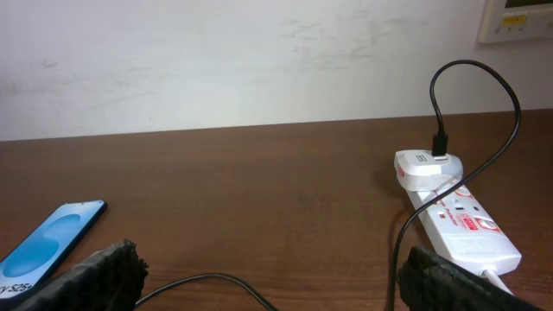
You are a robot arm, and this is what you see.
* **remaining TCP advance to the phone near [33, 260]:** 17 cm
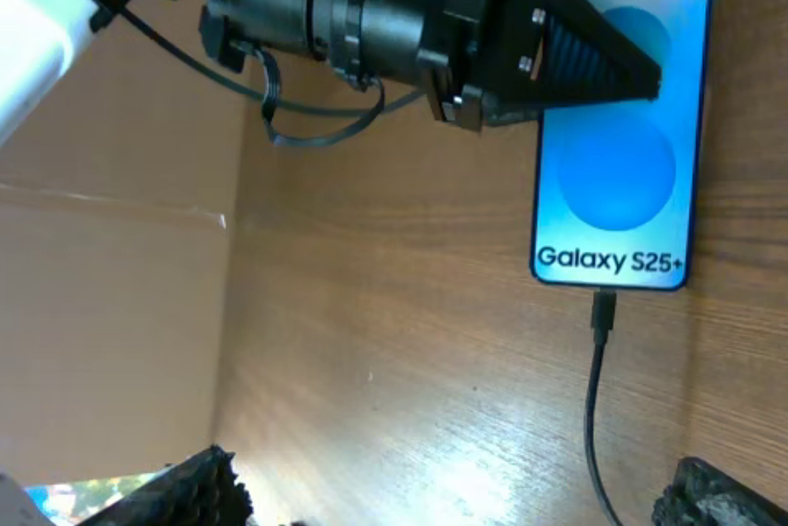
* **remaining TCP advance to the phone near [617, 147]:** 19 cm
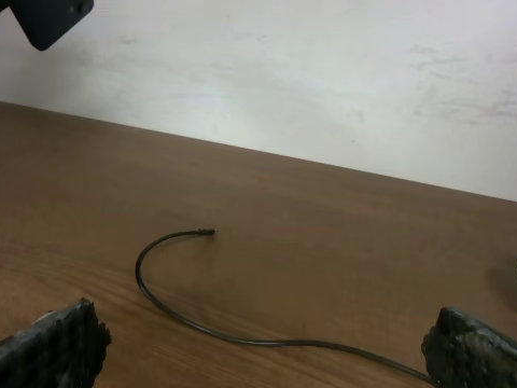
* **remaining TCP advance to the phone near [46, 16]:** 27 cm
